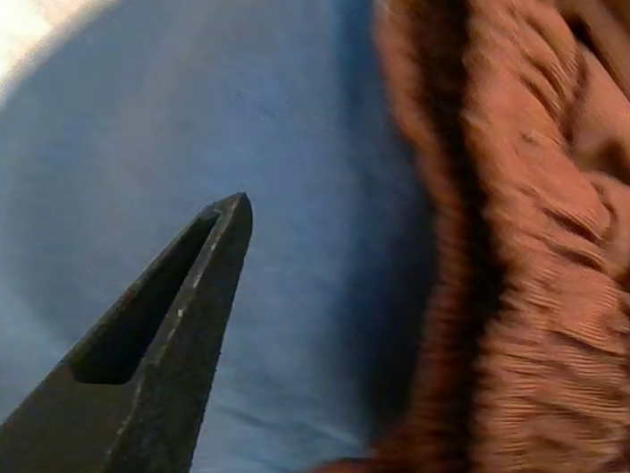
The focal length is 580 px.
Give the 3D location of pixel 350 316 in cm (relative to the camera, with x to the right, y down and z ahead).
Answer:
(0.9, 1.9, 14.2)

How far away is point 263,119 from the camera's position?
0.158m

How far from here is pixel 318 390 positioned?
0.143 m

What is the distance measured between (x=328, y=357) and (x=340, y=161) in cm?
4.8

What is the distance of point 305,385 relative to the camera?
0.471ft

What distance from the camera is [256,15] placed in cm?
16.5

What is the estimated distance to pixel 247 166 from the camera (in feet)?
0.516

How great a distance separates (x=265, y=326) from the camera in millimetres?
147

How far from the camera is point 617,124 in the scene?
112mm

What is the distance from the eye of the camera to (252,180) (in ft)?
0.511

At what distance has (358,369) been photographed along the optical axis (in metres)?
0.142

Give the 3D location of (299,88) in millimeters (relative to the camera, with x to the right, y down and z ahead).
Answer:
(-3, -38, 153)

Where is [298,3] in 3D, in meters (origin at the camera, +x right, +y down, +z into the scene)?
(-0.004, -0.061, 0.156)
